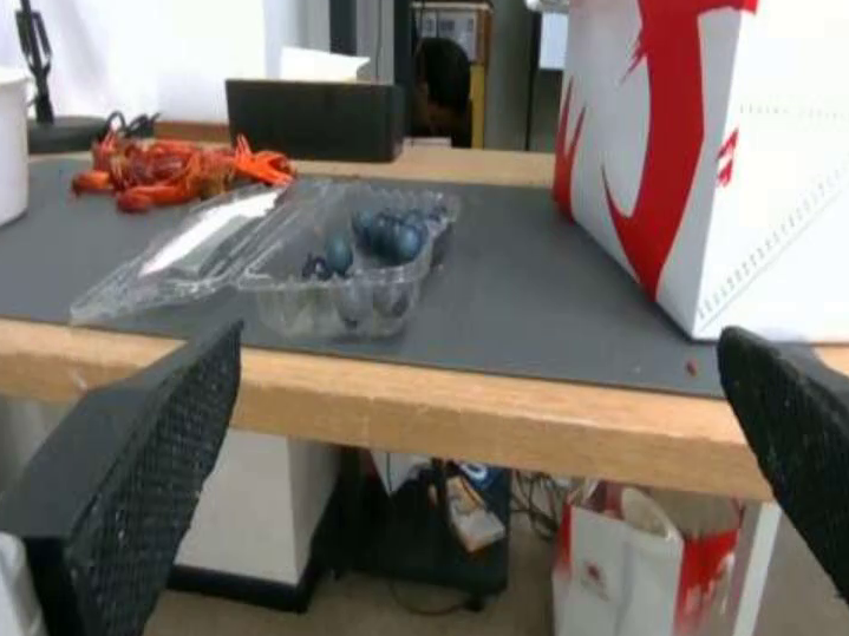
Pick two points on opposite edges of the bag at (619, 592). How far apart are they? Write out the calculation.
Actual size: about 27.5 cm
Endpoints: (552, 582), (711, 606)
Apparent size = sqrt((711 - 552)^2 + (606 - 582)^2) = 161 px
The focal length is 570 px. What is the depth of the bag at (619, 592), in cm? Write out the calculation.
Distance from the camera = focal length * actual size / apparent size = 570 * 27.5 / 161 = 97.4 cm
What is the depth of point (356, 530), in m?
1.303
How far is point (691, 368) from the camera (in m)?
0.296
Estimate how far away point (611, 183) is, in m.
0.406
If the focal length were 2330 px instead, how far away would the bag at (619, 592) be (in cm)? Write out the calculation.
Distance from the camera = focal length * actual size / apparent size = 2330 * 27.5 / 161 = 398.0 cm
